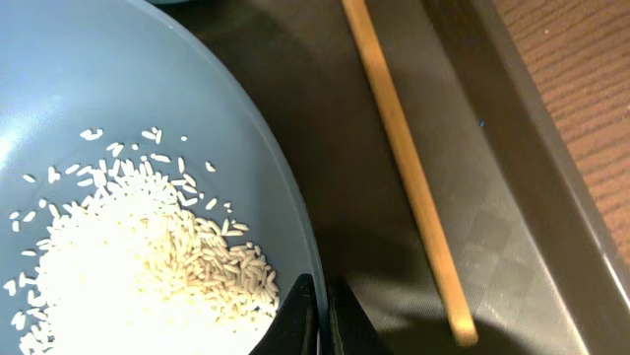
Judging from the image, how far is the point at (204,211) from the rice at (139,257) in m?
About 0.04 m

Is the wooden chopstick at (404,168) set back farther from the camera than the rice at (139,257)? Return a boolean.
False

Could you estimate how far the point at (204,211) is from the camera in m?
About 0.13 m

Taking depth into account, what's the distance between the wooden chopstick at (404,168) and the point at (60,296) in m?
About 0.16 m

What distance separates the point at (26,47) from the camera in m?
About 0.12 m

